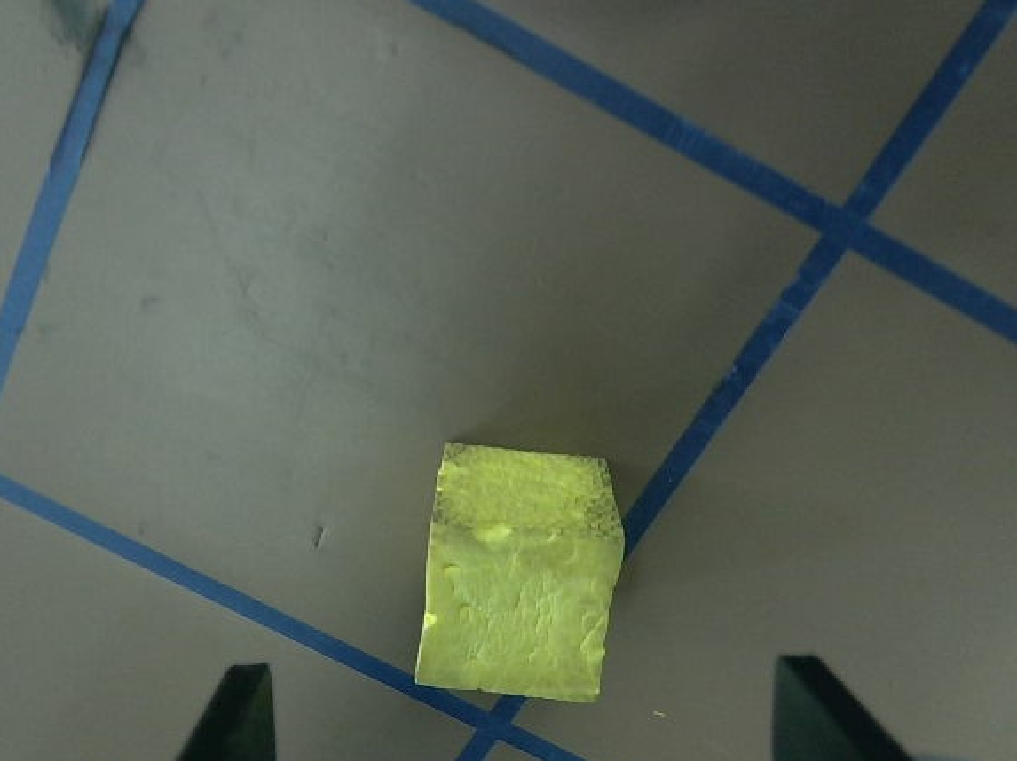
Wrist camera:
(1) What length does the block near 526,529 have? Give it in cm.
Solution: 8.2
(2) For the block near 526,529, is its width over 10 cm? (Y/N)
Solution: N.
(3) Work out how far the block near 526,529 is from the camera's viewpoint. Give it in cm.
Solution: 24.8
